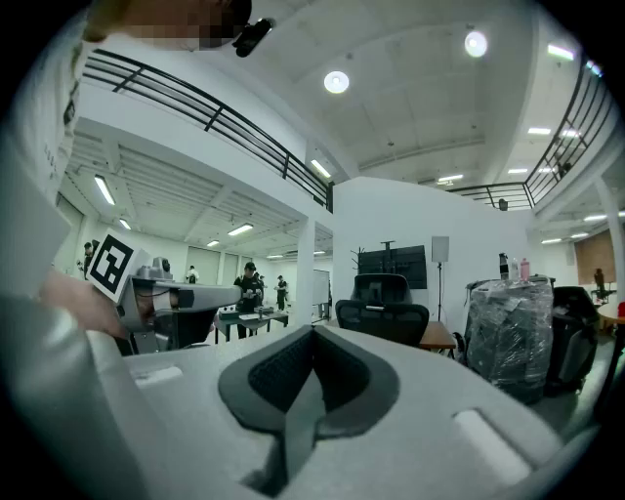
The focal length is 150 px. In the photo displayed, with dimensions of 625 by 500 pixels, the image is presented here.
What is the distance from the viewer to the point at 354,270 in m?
2.920

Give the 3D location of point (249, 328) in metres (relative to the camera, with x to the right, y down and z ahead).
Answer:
(-0.814, 0.987, 1.623)

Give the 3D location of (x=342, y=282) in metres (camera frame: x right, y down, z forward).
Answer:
(0.588, 0.705, 3.062)

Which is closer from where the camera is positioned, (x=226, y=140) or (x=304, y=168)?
(x=226, y=140)

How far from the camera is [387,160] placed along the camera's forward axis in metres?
5.211

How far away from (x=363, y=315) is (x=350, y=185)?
3400mm

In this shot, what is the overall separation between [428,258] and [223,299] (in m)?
2.691

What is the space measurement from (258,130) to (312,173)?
4.910ft

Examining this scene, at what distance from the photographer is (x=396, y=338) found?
2.082 feet

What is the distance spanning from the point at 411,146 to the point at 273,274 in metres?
8.418

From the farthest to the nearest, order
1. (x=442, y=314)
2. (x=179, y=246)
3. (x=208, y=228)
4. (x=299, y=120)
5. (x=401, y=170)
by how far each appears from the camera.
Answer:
(x=401, y=170)
(x=179, y=246)
(x=208, y=228)
(x=299, y=120)
(x=442, y=314)

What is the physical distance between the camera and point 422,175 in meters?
5.560

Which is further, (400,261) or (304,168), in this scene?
(304,168)

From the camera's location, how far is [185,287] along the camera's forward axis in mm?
124

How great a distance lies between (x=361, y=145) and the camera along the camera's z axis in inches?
190.97

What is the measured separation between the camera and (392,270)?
2.237 metres

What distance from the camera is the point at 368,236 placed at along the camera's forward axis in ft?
9.504

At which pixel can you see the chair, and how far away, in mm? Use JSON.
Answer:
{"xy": [382, 311], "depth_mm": 656}
